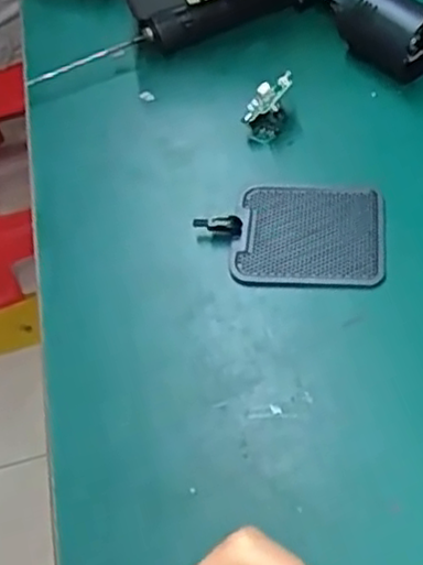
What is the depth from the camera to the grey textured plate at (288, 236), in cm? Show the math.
Edges: (192, 226), (384, 231)
Real size parallel to the image plane ~ 12.5 cm
Size in pixels = sqrt((384 - 192)**2 + (231 - 226)**2) = 192 px
Focal length ~ 750 px
Depth = focal length * real size / size in pixels = 750 * 12.5 / 192 = 48.8 cm
